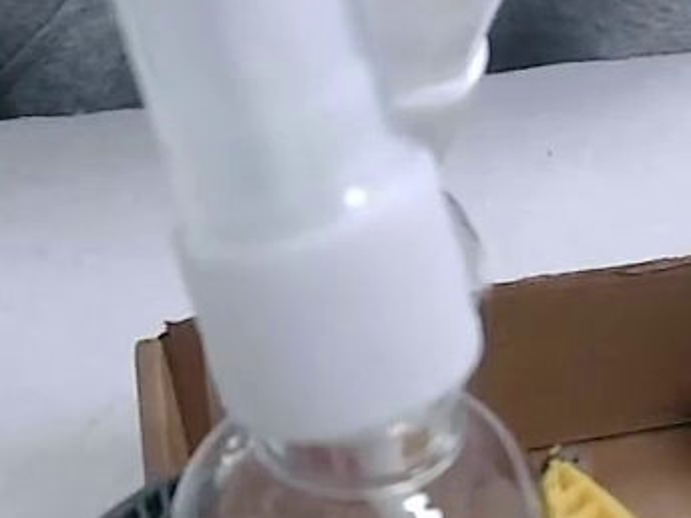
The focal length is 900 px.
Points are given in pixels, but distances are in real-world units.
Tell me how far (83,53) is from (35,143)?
4.2 cm

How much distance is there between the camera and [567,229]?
1.052 feet

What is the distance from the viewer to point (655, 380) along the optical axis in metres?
0.23

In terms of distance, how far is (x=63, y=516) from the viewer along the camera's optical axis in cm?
23.1

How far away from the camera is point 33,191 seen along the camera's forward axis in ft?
1.14

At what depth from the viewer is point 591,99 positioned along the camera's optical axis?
0.39m

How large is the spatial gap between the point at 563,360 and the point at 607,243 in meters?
0.10

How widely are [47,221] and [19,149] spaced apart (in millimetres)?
52

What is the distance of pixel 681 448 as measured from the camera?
23.3 cm

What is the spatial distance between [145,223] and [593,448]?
0.18 meters

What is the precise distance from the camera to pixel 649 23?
0.41m

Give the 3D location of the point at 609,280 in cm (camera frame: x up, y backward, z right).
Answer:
(-0.5, -20.9, 6.0)

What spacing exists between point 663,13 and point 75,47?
0.25 m

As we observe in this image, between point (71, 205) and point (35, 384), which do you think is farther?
point (71, 205)

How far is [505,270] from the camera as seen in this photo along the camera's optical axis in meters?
0.30

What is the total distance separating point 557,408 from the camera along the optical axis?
23.1 centimetres

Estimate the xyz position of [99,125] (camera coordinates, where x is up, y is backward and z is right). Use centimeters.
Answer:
(5.6, -38.2, -10.3)

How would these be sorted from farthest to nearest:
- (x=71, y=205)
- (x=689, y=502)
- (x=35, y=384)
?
(x=71, y=205), (x=35, y=384), (x=689, y=502)

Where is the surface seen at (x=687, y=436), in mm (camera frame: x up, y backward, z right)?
(-46, -236, 89)

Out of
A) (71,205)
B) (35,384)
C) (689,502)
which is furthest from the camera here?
(71,205)

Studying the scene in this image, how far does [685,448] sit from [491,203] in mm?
126

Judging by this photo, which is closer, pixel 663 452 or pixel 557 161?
pixel 663 452

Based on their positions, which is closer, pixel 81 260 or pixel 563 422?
pixel 563 422
